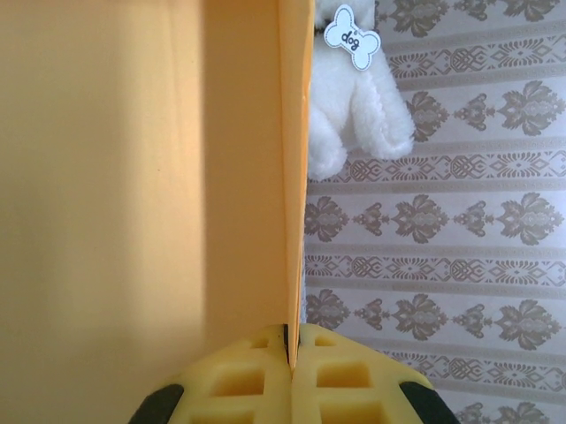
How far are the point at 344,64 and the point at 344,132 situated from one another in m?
0.061

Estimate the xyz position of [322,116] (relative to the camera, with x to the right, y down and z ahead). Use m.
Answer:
(0.035, -0.090, 0.324)

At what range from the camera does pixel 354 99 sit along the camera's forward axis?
1.046ft

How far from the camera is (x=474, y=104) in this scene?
0.454 m

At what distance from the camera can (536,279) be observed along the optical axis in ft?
1.470

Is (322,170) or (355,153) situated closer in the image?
(322,170)

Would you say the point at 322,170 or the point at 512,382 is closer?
the point at 322,170

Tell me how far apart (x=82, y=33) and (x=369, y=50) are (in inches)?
10.53

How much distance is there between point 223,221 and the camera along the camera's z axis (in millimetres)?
94

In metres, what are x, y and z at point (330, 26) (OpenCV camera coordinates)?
(0.038, -0.155, 0.288)

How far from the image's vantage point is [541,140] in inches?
17.13

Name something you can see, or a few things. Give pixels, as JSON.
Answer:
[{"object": "box", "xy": [133, 177]}]

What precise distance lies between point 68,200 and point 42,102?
0.089 feet

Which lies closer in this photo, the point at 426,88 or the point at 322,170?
the point at 322,170

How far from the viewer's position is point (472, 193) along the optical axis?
46.2 centimetres

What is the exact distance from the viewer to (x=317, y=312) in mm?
535

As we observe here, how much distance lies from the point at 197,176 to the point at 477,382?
1.783 ft

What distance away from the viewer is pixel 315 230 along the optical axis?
1.726 ft
